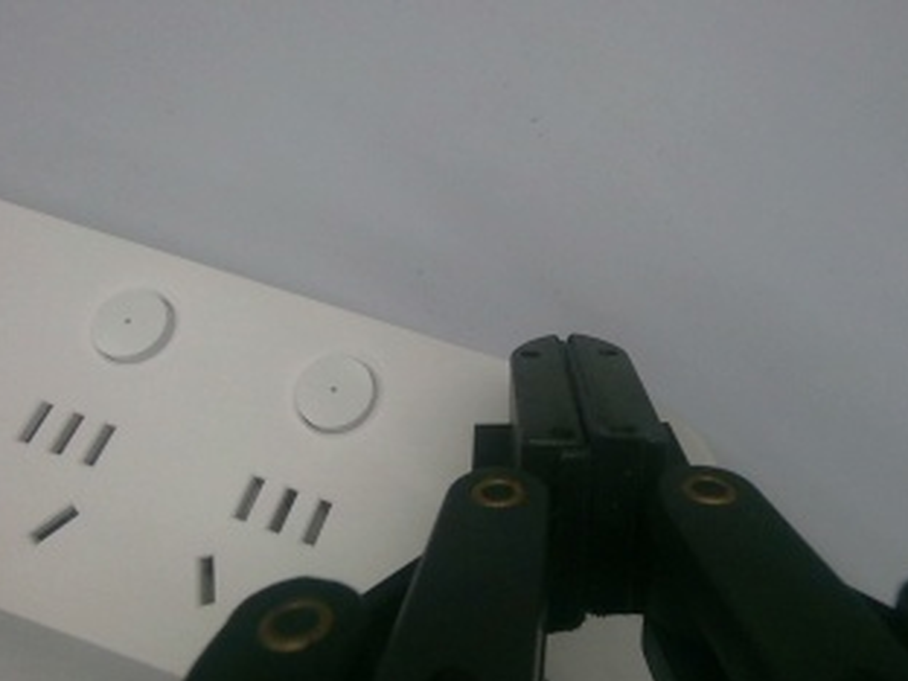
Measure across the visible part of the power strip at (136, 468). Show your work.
Actual size ≈ 6.6 cm
Edges: (84, 635), (200, 266)
Size in the image = √((200 − 84)² + (635 − 266)²) = 387 px
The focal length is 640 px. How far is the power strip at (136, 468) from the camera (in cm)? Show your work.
Depth = focal length × actual size / size in the image = 640 × 6.6 / 387 = 10.9 cm
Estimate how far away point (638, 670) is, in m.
0.08
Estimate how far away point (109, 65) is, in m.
0.18
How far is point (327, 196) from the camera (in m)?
0.17
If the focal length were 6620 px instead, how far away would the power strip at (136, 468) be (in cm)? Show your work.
Depth = focal length × actual size / size in the image = 6620 × 6.6 / 387 = 112.9 cm
